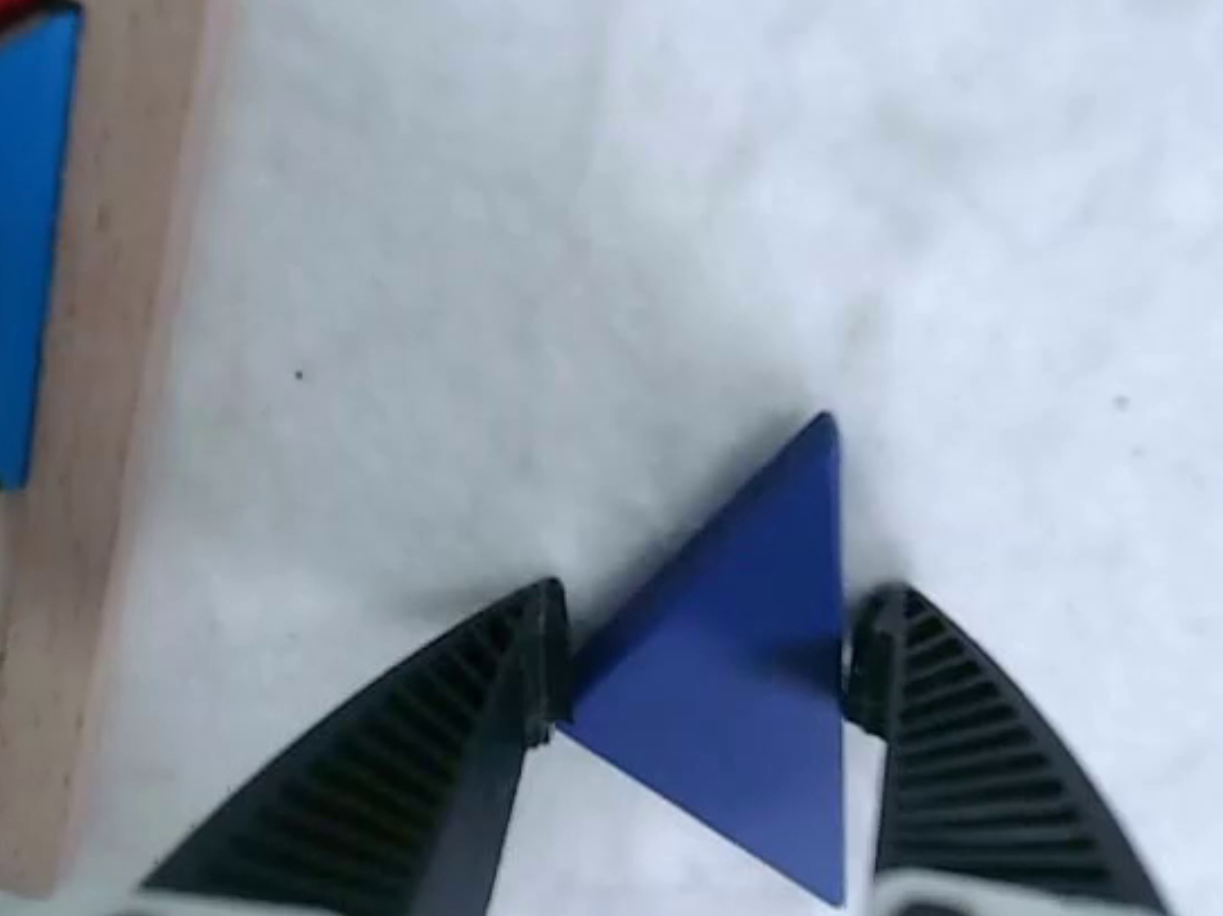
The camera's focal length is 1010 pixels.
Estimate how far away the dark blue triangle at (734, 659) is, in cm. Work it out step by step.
Physical size ≈ 3.0 cm
Edge pixels: (576, 659), (840, 659)
Size in pixels = 840 - 576 = 264 px
Distance = focal length × physical size / size in pixels = 1010 × 3.0 / 264 = 11.5 cm
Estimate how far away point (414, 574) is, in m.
0.115
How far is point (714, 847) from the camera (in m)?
0.134
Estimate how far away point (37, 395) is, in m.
0.097
